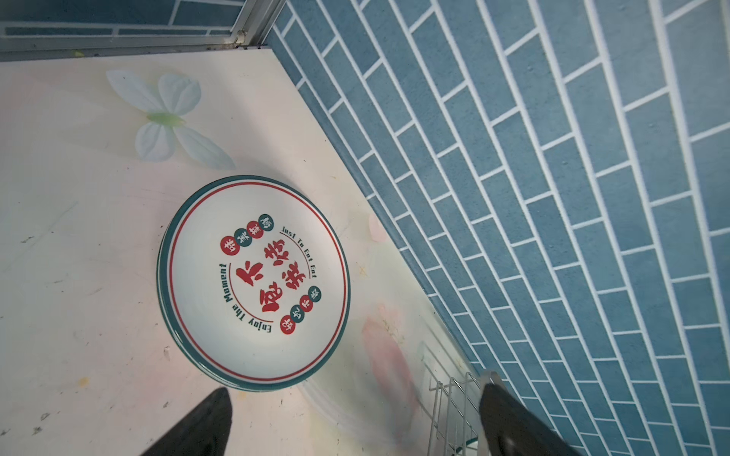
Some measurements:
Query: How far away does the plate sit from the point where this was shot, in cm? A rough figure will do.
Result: 26
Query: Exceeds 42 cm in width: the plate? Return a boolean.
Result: false
